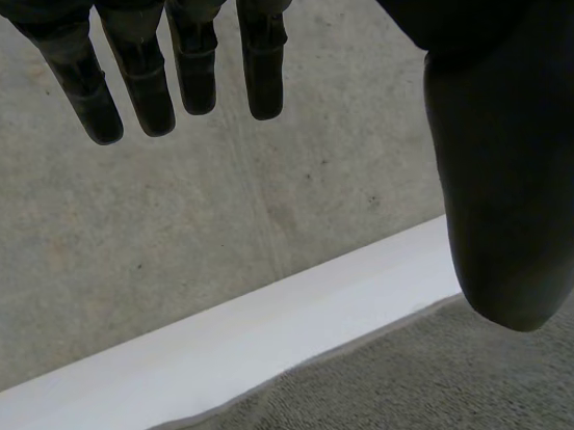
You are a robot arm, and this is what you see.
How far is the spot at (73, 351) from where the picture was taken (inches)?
Approx. 23in.

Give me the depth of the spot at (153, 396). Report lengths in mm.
Approx. 390mm.

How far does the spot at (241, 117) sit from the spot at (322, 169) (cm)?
Approx. 17cm.

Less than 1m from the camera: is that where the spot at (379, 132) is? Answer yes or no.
Yes.

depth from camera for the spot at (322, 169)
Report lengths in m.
Approx. 0.72m.

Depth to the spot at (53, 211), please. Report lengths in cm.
Approx. 57cm.

